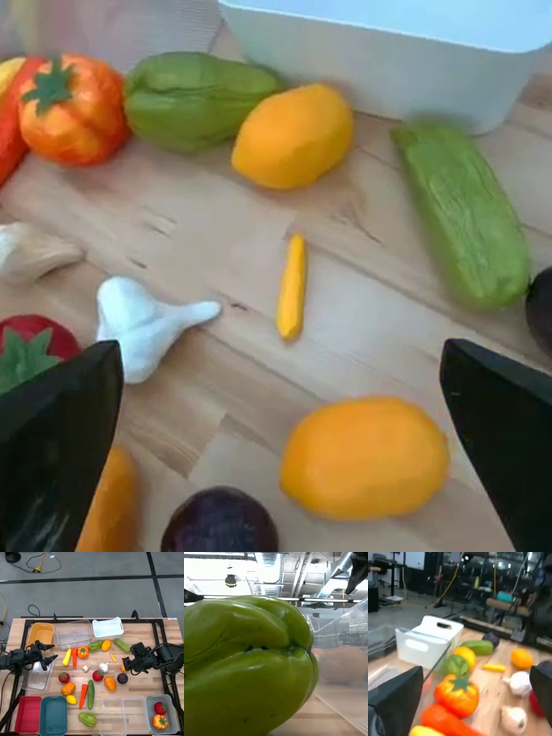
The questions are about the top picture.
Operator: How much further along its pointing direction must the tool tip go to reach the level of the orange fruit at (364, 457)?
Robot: 0.084 m
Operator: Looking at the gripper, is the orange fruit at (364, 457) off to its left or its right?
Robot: Right
